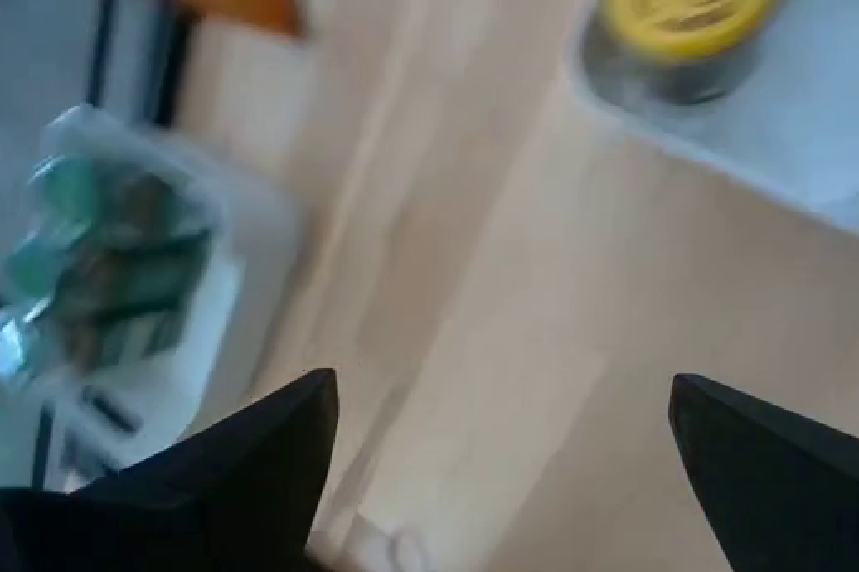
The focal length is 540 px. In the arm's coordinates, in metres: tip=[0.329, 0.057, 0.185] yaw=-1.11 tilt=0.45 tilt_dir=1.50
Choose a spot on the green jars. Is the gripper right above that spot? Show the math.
Green jars: at (103, 264)
Spot straight below the gripper: (603, 297)
Gap right in the image ≈ -0.263 m
Gap up in the image ≈ 0.017 m
Image right, in the arm's axes = (cos(yaw), sin(yaw)) = (cos(-1.11), sin(-1.11)) = (0.445, -0.896)
Image up, in the arm's axes = (-sin(yaw), cos(yaw)) = (0.896, 0.445)
Move = gap right × image right + gap up × image up = -0.263 × (0.445, -0.896) + 0.017 × (0.896, 0.445) = (-0.102, 0.243) m
Target = tip + move = (0.329, 0.057) + (-0.102, 0.243) = (0.227, 0.300) m
Length of the move = √((-0.102)² + 0.243²) = 0.264 m
Lined up (within 0.02 m)? 0.264 ≥ 0.02, so no
